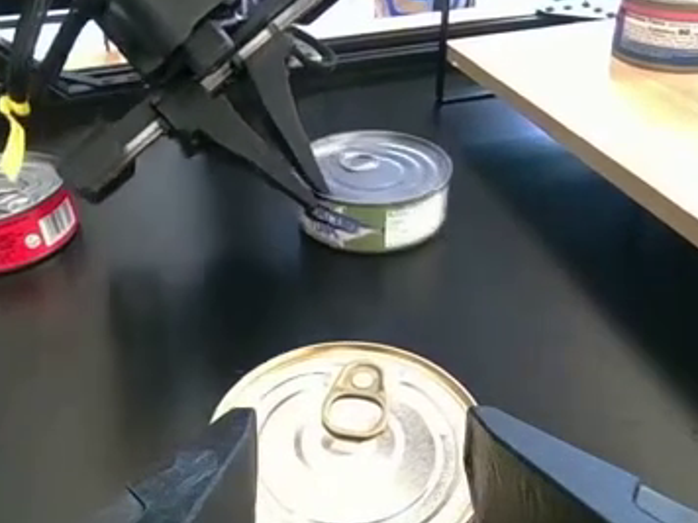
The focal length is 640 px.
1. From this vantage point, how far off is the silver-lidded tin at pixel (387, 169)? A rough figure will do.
352 mm
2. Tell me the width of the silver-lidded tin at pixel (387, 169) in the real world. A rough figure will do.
62 mm
